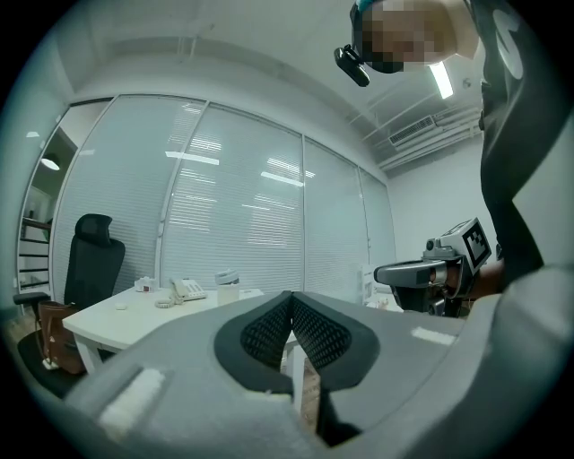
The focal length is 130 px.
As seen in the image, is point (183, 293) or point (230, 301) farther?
point (183, 293)

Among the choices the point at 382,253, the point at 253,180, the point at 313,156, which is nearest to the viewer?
the point at 253,180

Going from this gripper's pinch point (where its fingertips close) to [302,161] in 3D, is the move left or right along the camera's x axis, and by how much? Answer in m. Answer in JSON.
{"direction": "right", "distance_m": 0.138}

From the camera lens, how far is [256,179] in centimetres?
108.8

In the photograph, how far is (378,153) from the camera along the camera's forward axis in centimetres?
247.2

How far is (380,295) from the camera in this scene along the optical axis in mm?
1410

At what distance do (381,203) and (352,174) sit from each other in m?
0.924

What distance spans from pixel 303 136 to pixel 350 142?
1076mm

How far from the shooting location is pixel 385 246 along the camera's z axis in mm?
2021

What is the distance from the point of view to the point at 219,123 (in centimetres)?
97.4

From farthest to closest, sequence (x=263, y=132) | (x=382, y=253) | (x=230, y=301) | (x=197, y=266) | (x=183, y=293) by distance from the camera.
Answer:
1. (x=382, y=253)
2. (x=263, y=132)
3. (x=197, y=266)
4. (x=183, y=293)
5. (x=230, y=301)

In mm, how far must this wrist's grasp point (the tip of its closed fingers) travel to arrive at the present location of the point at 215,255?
922

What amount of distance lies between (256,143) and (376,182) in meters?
2.255

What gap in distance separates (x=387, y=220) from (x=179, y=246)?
116.27 inches

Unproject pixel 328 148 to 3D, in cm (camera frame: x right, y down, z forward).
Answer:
(52.8, -107.8, 161.3)

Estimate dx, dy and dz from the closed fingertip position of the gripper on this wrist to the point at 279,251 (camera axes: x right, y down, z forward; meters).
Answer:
(-0.087, 0.131, 0.980)

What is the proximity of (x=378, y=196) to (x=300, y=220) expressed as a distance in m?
1.831

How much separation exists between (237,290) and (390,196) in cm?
327.1

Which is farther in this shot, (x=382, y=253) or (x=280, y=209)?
(x=382, y=253)

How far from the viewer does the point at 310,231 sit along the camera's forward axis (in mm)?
1270

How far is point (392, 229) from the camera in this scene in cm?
229.6

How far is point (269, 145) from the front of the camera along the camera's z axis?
3.939 feet

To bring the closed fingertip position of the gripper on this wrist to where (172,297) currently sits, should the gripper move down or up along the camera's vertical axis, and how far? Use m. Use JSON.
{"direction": "down", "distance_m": 0.276}

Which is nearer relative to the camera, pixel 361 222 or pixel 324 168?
pixel 324 168

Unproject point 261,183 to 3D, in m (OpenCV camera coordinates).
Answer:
(-0.235, -0.388, 1.101)

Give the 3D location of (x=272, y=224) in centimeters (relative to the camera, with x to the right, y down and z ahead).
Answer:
(-13.8, -3.6, 109.7)

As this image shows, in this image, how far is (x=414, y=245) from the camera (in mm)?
2008
